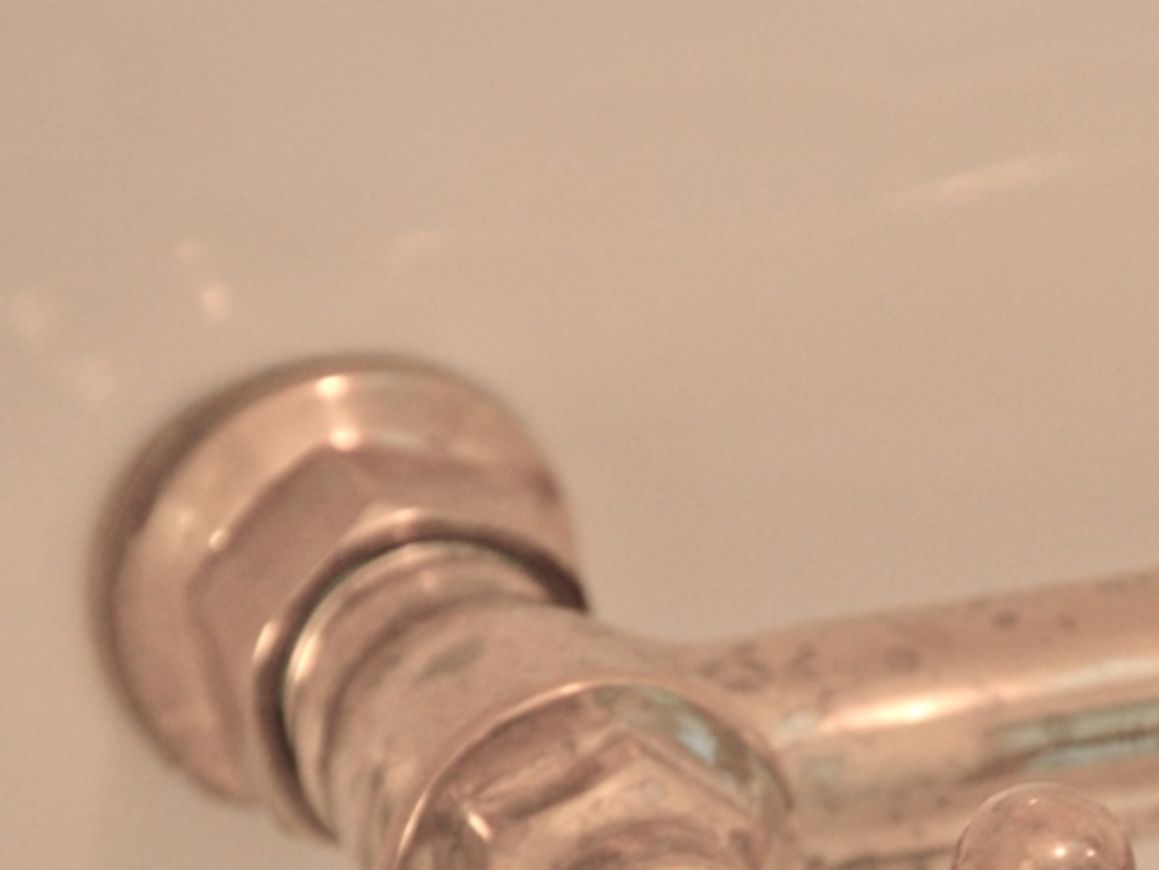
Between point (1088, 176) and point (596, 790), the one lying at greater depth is point (1088, 176).
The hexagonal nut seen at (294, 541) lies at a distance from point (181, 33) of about 0.046 m.
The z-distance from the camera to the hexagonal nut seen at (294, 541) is 0.356 m.
